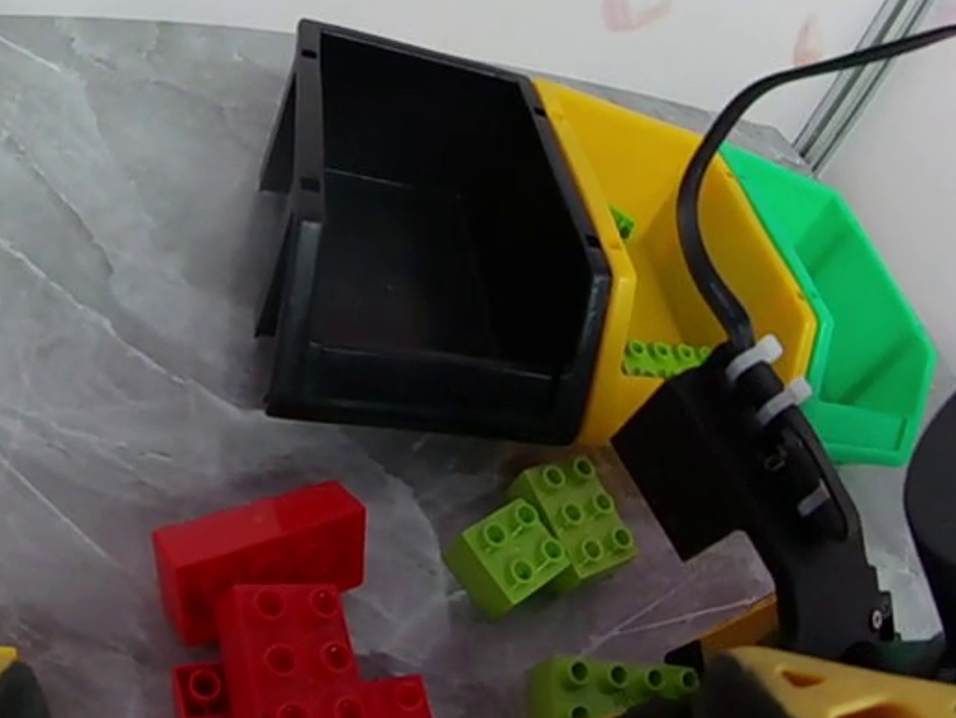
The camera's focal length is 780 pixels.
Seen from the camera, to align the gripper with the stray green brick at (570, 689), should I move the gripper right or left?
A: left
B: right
B: right

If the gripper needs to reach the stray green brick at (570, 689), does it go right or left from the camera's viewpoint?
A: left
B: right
B: right

